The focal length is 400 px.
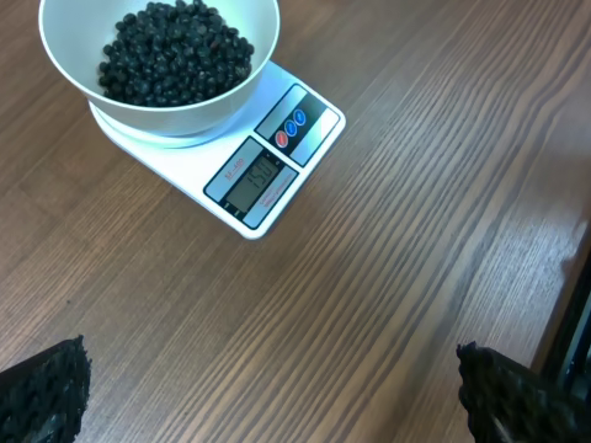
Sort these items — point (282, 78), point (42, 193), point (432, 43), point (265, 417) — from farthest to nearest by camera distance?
point (432, 43)
point (282, 78)
point (42, 193)
point (265, 417)

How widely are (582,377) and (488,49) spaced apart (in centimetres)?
34.1

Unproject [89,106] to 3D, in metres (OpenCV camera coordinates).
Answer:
(-0.189, -0.106, 0.359)

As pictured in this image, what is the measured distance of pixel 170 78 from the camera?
0.314m

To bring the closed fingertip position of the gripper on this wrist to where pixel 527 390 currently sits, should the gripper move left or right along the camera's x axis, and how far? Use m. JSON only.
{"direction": "right", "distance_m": 0.047}

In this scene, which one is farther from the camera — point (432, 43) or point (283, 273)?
point (432, 43)

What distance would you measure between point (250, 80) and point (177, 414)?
246 mm

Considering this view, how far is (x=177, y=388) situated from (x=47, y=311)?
4.60 inches

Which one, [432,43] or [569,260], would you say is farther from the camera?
[432,43]

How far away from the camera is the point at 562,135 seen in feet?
1.398

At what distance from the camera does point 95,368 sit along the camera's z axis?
29.3cm

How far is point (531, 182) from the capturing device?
0.402 meters

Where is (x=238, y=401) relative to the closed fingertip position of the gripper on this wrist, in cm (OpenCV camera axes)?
(-4.0, 10.3, 20.6)

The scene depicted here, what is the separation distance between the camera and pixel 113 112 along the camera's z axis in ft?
0.864

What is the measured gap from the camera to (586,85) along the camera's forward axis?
0.454 metres

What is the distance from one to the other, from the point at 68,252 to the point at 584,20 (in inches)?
24.34

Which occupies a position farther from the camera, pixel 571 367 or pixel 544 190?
pixel 544 190

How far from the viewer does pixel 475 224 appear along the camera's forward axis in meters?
0.378

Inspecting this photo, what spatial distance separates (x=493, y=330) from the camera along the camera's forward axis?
0.349 meters

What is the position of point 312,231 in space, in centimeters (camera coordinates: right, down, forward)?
(1.4, 0.9, 35.2)

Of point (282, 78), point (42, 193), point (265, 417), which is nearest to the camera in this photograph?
point (265, 417)

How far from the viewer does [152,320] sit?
12.18 inches

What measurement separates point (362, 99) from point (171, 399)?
12.65 inches

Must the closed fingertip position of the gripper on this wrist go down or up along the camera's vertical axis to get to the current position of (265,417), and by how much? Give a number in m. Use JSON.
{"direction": "down", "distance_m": 0.114}

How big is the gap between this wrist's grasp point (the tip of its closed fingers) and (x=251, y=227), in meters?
0.236

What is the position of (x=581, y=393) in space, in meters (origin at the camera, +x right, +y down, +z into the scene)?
(0.232, 0.139, 0.327)

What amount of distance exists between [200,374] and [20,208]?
20.2 cm
